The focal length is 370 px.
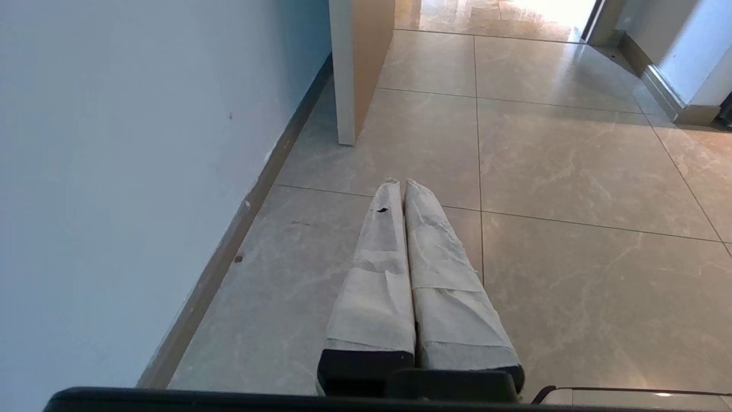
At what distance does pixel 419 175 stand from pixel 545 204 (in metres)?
0.369

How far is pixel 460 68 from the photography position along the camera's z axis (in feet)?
5.345

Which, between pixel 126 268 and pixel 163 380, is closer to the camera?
pixel 126 268

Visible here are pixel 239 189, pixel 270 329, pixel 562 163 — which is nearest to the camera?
pixel 270 329

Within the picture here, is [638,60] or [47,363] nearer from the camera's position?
[47,363]

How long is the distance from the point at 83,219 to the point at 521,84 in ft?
5.134

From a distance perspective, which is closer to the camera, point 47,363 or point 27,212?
point 27,212

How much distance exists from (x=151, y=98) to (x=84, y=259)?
268 millimetres

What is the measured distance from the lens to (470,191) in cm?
109.5

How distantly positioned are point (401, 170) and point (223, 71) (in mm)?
581

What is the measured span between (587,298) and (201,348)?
86.0 cm

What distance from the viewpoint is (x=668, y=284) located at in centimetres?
87.6

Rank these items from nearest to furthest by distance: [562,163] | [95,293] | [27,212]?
[27,212], [95,293], [562,163]

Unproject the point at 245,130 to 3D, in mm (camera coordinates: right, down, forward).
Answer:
(-298, -205, 930)

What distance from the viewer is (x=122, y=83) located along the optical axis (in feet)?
1.751

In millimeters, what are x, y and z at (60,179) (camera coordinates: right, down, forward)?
(-379, -41, 461)

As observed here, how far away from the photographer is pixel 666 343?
0.777 metres

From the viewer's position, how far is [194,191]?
747mm

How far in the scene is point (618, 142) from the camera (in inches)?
49.83

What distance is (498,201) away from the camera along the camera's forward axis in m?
1.065

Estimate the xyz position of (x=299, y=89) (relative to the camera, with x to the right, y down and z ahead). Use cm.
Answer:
(-22.6, -42.3, 128.0)

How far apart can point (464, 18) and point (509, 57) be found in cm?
50.6

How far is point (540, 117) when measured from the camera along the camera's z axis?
137.1 cm
